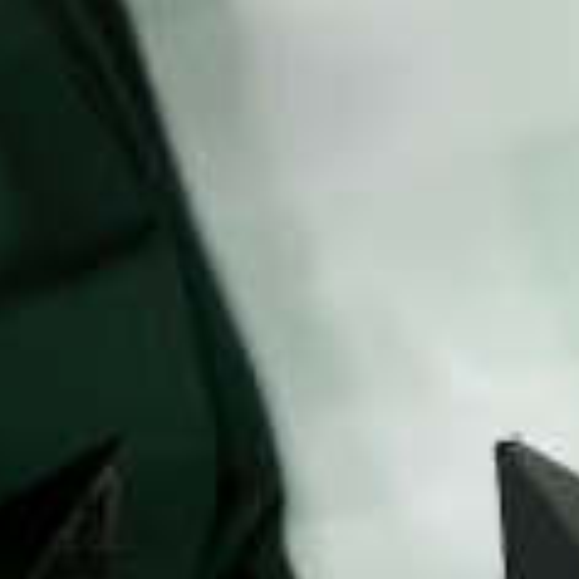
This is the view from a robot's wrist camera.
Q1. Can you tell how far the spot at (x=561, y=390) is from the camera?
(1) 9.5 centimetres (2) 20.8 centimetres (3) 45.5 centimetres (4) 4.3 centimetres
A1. 2

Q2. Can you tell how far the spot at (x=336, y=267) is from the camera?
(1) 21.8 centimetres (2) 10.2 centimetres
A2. 1

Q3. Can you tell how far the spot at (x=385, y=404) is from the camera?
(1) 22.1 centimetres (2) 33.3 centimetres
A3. 1

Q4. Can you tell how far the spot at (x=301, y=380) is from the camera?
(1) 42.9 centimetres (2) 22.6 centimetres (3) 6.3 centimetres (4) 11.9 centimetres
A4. 2

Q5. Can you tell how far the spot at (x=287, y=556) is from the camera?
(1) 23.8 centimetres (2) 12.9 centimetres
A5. 1

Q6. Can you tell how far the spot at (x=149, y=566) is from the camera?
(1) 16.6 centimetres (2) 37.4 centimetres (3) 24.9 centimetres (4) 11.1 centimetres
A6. 3

